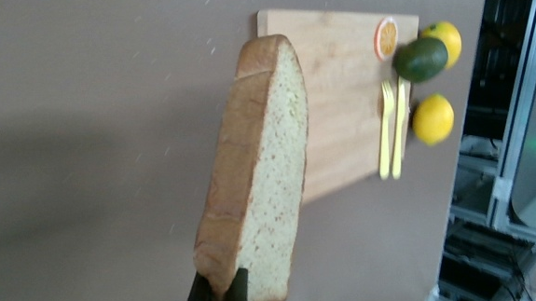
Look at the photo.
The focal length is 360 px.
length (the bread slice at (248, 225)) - 10.3 cm
